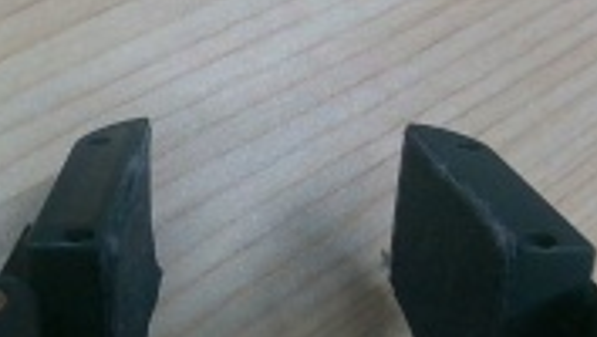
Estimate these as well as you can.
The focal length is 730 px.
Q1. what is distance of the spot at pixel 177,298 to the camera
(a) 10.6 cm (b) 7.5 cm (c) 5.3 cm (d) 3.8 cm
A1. a

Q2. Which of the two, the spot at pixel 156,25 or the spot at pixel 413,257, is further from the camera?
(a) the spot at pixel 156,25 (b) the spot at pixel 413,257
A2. a

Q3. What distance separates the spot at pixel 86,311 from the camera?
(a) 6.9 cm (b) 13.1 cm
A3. a

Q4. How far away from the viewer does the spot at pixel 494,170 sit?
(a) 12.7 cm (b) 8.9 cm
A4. b

